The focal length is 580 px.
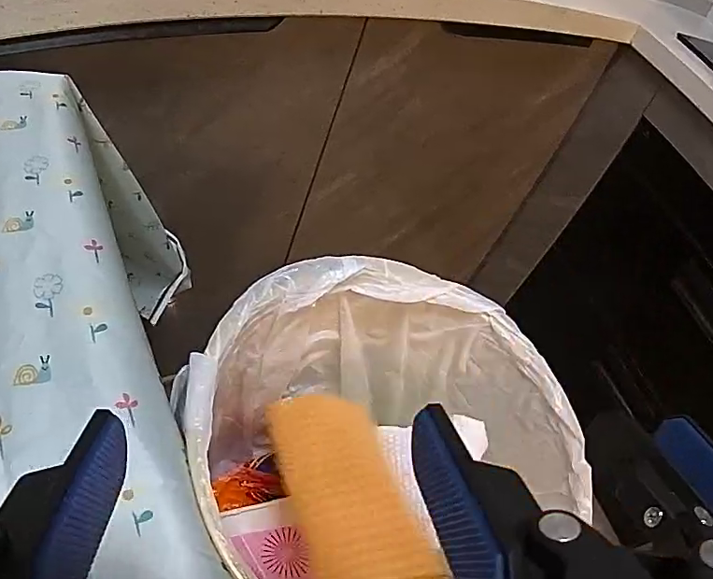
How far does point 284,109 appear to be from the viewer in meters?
0.59

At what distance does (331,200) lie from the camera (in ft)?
2.53

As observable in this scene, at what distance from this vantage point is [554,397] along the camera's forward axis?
363 mm

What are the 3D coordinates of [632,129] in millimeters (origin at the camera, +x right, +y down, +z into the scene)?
(460, -252, 843)

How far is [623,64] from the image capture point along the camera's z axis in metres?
0.81

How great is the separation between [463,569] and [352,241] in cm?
80.6

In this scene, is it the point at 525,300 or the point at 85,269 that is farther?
the point at 525,300

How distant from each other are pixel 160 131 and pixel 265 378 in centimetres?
29.5

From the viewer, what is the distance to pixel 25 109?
1.130 feet

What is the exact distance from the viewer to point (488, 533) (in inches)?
3.34

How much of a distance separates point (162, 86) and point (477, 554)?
50.2cm

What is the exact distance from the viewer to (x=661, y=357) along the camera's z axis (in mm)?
906

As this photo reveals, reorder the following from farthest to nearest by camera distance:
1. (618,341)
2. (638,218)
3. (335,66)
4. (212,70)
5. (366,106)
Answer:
1. (618,341)
2. (638,218)
3. (366,106)
4. (335,66)
5. (212,70)

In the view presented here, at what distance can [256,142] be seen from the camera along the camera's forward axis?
61.3 centimetres

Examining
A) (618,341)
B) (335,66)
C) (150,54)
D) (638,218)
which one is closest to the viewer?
(150,54)

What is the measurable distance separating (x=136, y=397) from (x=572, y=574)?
8.85 inches

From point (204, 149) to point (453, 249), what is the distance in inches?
24.43

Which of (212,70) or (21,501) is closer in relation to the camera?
(21,501)

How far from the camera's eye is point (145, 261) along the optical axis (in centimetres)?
57.6

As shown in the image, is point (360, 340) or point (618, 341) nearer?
point (360, 340)

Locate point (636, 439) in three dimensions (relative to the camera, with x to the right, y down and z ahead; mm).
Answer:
(80, 42, 146)

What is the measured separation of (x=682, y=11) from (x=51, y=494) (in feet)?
4.43

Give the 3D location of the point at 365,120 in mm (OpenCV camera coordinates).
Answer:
(14, -203, 673)
